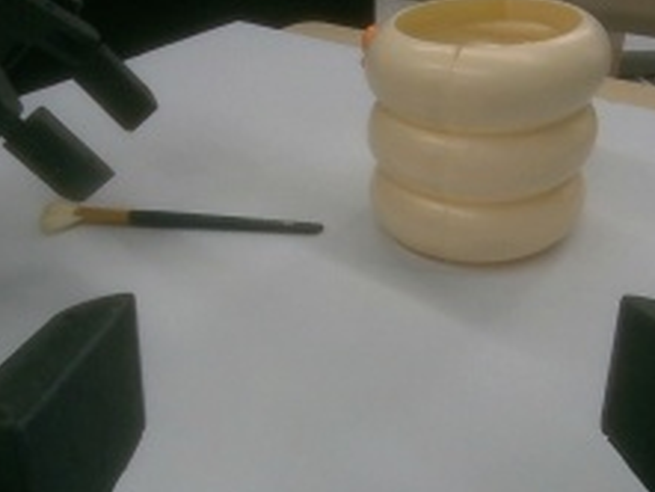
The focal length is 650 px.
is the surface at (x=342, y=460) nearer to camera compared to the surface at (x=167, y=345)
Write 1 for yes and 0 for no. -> 1
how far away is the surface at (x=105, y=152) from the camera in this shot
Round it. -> 43 centimeters
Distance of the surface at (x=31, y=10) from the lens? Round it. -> 29 centimeters
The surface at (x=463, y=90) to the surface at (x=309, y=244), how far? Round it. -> 11 centimeters
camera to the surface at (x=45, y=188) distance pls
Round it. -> 39 centimeters
